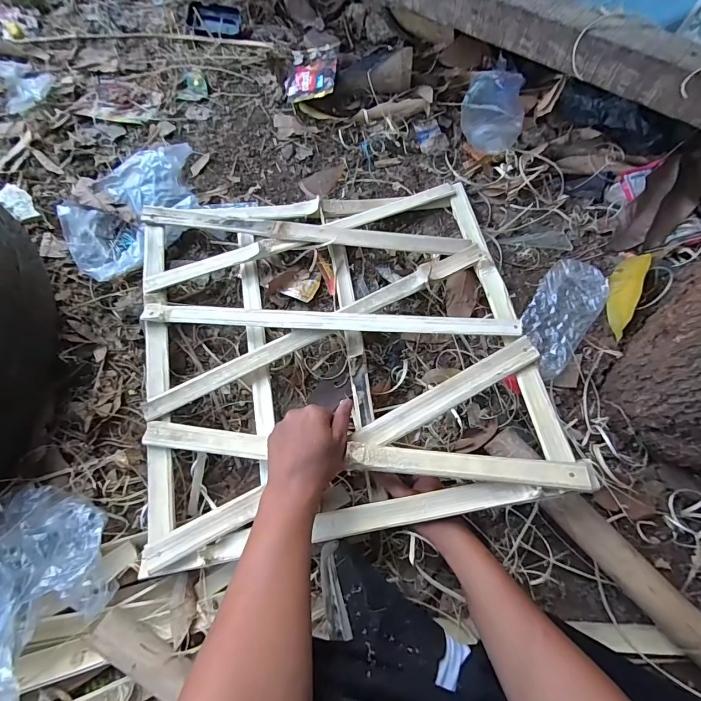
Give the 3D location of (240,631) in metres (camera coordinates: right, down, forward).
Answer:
(-0.076, 0.195, 0.271)

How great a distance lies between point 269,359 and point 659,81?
600 mm

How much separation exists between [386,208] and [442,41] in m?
0.411

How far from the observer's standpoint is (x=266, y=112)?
0.741 m

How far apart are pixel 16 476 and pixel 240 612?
0.378 metres

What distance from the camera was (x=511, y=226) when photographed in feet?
2.111

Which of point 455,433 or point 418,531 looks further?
point 455,433

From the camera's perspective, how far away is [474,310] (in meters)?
0.591

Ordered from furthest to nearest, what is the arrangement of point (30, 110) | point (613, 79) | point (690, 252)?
point (30, 110) > point (690, 252) > point (613, 79)

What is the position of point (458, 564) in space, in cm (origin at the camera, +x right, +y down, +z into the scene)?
(11.3, 22.6, 41.2)

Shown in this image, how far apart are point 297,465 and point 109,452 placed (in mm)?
290

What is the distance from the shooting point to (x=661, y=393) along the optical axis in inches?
17.22

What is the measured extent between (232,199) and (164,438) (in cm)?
41.5

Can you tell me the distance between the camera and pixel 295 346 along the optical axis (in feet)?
1.732

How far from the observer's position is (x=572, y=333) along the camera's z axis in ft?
1.834

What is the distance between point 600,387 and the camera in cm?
53.7

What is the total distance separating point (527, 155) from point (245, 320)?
553 millimetres

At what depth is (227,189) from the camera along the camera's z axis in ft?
2.228

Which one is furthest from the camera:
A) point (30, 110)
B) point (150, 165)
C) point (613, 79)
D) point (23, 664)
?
point (30, 110)

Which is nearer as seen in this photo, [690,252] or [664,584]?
[664,584]

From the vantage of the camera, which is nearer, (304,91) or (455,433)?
(455,433)

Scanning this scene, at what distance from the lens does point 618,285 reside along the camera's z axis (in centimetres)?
55.8

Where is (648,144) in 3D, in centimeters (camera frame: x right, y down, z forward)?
(46.7, -32.3, 61.3)
